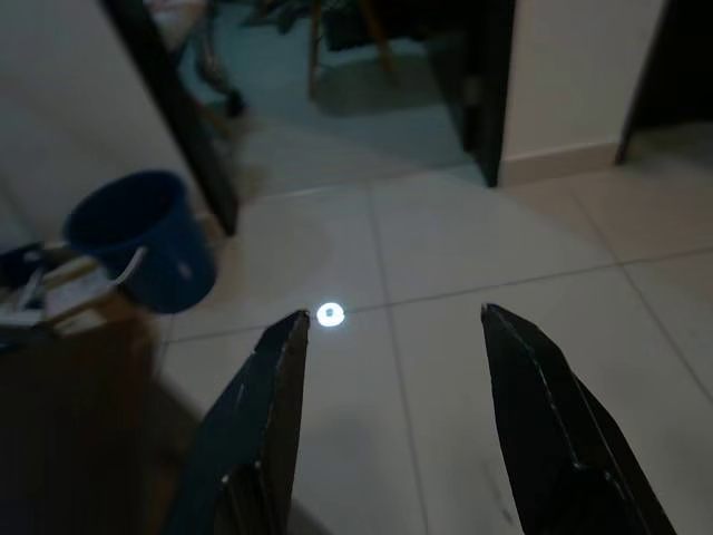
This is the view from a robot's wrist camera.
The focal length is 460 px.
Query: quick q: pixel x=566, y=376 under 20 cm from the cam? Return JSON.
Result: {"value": true}
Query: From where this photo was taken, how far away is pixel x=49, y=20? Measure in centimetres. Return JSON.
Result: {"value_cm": 89.5}
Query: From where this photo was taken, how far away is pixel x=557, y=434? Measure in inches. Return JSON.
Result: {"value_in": 2.8}
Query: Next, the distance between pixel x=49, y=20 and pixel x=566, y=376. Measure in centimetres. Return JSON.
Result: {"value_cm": 114.8}
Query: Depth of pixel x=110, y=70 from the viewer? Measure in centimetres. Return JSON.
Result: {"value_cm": 97.6}
